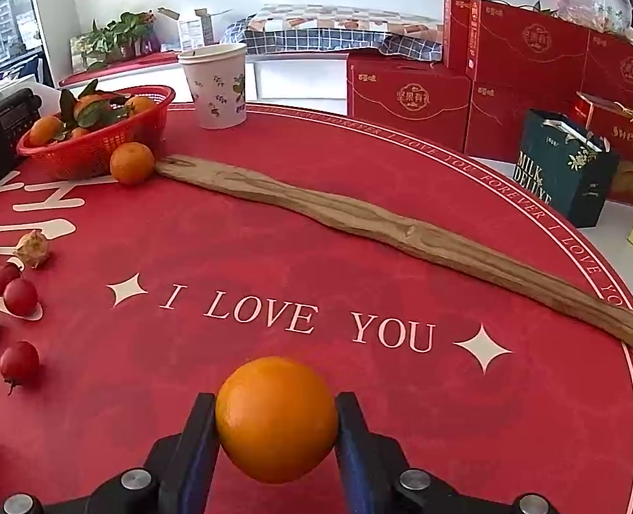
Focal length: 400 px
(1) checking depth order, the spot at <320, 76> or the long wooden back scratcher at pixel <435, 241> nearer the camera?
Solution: the long wooden back scratcher at pixel <435, 241>
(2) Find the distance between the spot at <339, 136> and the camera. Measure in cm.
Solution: about 37.4 cm
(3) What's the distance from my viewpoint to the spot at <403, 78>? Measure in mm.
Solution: about 1224 mm
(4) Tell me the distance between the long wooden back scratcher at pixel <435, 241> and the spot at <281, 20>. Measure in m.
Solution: about 1.457 m
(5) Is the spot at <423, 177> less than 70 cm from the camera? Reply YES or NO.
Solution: YES
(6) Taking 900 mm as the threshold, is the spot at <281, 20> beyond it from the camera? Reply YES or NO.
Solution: YES
